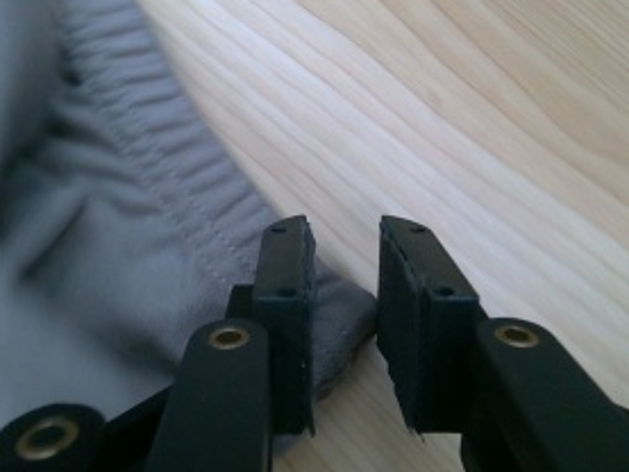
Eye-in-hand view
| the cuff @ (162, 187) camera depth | 103 mm. |
